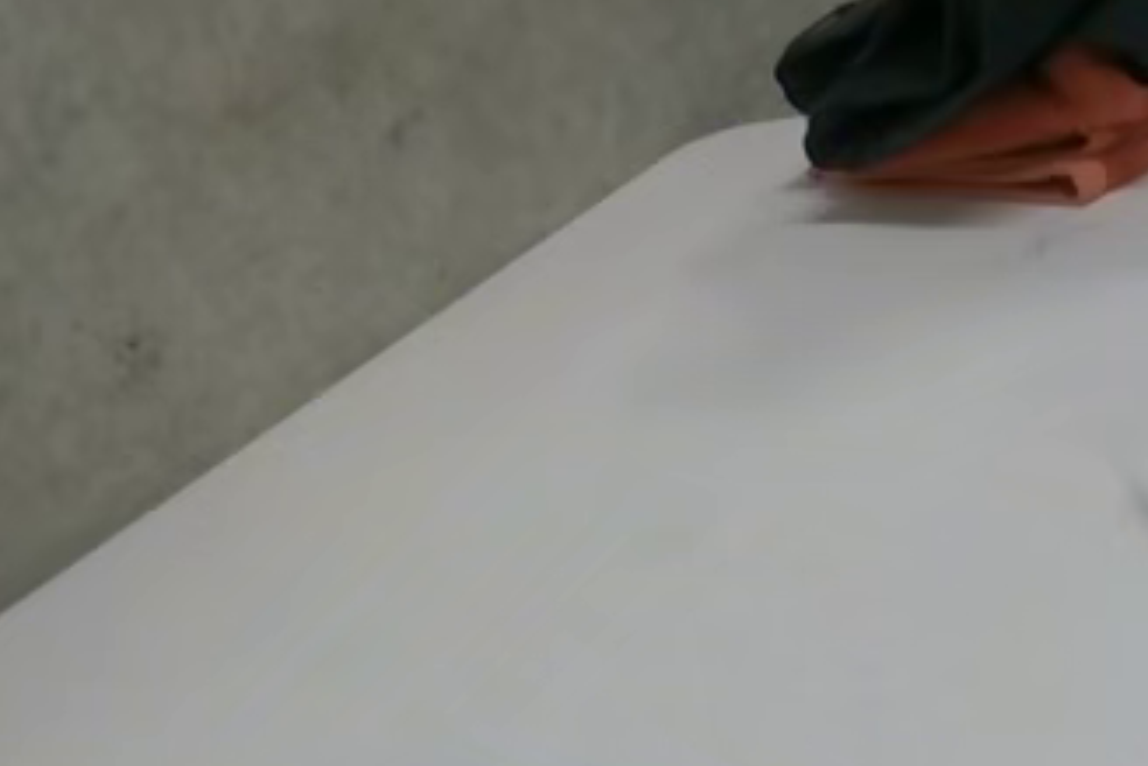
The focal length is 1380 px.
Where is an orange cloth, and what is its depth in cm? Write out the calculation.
Position in the image: (1072, 127)
Opposite edges: (1024, 81), (1089, 201)
Span in the image = √((1089 − 1024)² + (201 − 81)²) = 136 px
Physical span ≈ 5.9 cm
Distance from the camera = focal length × physical span ÷ span in the image = 1380 × 5.9 ÷ 136 = 59.9 cm
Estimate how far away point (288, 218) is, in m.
0.758
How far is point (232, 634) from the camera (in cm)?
51.4
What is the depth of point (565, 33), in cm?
91.4
